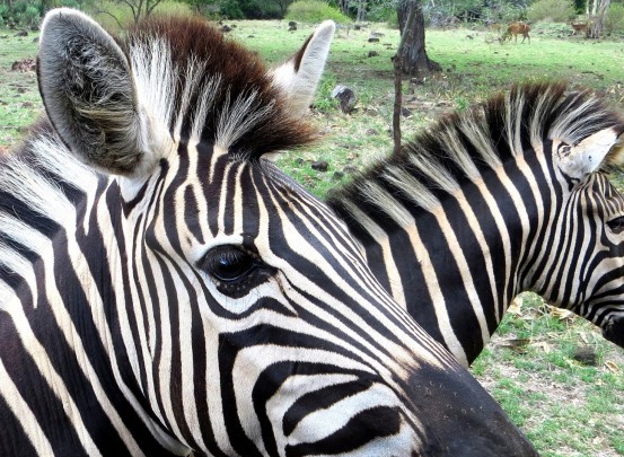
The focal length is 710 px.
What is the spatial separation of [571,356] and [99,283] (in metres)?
5.99

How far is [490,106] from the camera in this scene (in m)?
4.12

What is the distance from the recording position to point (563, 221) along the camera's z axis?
13.2 ft

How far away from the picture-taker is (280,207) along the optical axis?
1690mm

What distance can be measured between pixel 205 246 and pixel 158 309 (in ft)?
0.63

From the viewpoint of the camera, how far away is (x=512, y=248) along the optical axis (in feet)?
12.8

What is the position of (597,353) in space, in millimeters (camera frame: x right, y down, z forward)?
(2701, 1194, 6851)

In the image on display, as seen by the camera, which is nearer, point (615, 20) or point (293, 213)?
point (293, 213)

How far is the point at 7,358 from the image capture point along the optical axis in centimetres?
176

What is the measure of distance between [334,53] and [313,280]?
26089mm

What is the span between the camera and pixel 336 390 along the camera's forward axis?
4.91 ft

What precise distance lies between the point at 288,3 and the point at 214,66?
178 ft

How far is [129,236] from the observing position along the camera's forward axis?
5.61 ft

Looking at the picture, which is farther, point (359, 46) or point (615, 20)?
point (615, 20)

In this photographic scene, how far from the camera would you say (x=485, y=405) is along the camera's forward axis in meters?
1.49

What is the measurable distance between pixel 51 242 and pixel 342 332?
849mm

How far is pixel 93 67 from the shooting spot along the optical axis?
5.25 ft

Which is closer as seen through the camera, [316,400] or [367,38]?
[316,400]

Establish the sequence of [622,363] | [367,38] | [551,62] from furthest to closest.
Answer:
[367,38] → [551,62] → [622,363]

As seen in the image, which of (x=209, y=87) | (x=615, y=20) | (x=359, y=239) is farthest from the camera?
(x=615, y=20)

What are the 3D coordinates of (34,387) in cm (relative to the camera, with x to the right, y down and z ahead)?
(-70, 40, 174)

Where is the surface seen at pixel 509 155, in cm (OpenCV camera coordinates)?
(109, -40, 406)

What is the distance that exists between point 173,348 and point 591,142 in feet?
10.0
